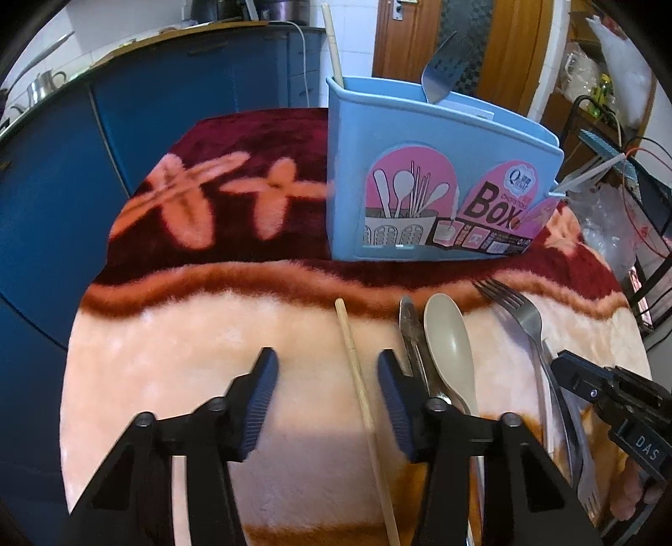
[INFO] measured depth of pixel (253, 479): 94 mm
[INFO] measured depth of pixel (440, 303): 133 mm
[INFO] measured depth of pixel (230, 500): 43 mm
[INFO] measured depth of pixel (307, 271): 160 mm
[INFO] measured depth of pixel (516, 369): 125 mm
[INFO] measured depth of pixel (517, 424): 58 mm
